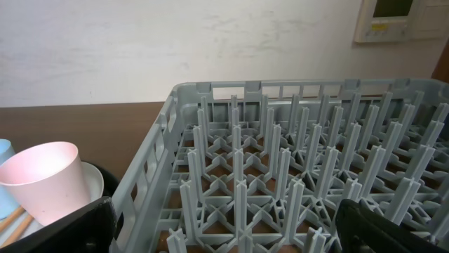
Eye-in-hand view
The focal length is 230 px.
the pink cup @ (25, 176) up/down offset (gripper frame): 0.096 m down
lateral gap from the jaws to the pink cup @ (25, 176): 0.238 m left
